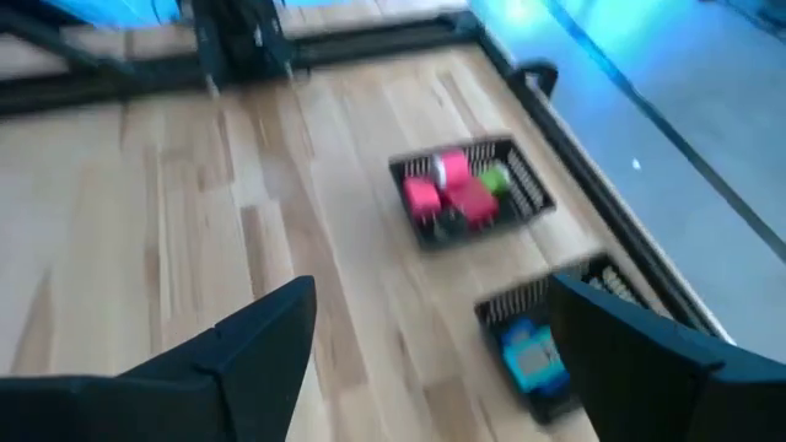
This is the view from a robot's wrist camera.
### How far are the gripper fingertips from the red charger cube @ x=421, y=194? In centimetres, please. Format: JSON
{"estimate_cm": 33.6}

